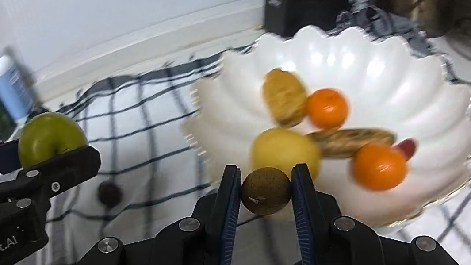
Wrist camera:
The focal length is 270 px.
Question: On the screen, to get to the lemon, which vertical direction does the dark plum need to take?
Answer: Up.

Question: which direction in depth does the small brown round fruit near <266, 189> travel to get to the brown potato-like fruit near <284, 97>: farther from the camera or closer to it?
Answer: Farther.

Question: Considering only the vertical axis of the image, is the small brown round fruit near <266, 189> down or up from the brown potato-like fruit near <284, 97>?
Answer: Down.

Question: Is the brown potato-like fruit near <284, 97> too wide for the fingers, given they open to 10cm? Return a boolean.
Answer: False

Question: Moving the dark plum toward the brown potato-like fruit near <284, 97>: is that a move to the left or to the right in this view?
Answer: Right.

Question: Judging by the photo, is the lemon more to the left or more to the right than the dark plum?
Answer: Right.

Question: Toward the dark plum: must the small brown round fruit near <266, 189> shift left or right in the frame?
Answer: Left.

